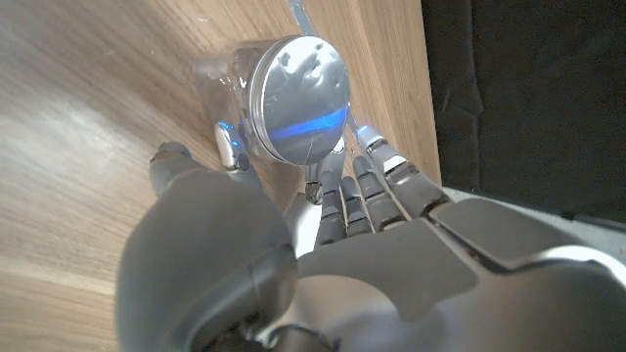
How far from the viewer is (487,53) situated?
395 millimetres

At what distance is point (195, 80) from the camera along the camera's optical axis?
19.1cm

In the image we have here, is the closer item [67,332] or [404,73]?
[67,332]

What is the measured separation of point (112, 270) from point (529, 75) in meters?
0.650

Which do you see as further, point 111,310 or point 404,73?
point 404,73

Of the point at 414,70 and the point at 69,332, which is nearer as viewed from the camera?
the point at 69,332

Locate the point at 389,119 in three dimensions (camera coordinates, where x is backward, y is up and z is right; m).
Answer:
(-0.443, 0.126, 0.155)

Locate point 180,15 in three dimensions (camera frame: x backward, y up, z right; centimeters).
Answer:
(-16.9, 12.3, -10.4)

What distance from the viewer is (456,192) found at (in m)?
0.775

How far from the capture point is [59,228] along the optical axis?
0.541ft

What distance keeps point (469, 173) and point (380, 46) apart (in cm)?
53.8

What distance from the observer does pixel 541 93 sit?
1.298 ft

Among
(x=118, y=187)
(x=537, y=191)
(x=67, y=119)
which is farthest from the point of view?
(x=537, y=191)

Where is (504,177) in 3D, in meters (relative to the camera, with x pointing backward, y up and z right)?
(-0.611, 0.024, 0.537)

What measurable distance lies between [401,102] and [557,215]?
569mm

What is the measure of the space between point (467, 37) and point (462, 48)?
2.0cm

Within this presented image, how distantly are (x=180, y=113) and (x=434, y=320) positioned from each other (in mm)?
224

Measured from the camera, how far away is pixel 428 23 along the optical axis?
41.4cm

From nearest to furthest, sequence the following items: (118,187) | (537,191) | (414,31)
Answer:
(118,187), (414,31), (537,191)

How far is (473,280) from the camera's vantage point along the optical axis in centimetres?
5.1

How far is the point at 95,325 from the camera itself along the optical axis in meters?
0.206

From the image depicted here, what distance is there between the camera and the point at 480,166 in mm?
632

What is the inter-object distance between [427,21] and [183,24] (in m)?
0.434
